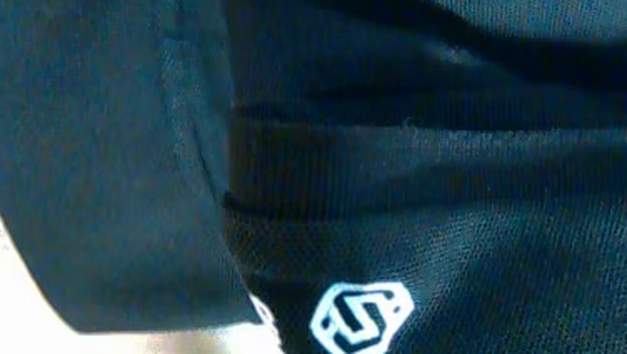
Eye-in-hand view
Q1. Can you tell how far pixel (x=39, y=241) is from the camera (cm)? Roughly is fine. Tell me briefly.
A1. Close to 18 centimetres.

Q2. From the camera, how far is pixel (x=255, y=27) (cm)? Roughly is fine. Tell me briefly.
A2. Depth: 14 centimetres.

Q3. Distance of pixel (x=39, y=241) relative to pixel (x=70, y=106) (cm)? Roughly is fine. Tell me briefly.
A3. Somewhere around 5 centimetres.

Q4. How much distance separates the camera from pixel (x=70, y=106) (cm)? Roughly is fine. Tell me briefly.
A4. Maybe 15 centimetres.

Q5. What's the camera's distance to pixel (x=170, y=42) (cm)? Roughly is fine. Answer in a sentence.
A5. I'd say 15 centimetres.

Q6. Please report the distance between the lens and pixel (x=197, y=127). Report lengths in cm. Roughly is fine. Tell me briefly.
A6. Depth: 16 centimetres.

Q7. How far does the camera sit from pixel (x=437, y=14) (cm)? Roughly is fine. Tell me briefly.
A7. 15 centimetres or so.

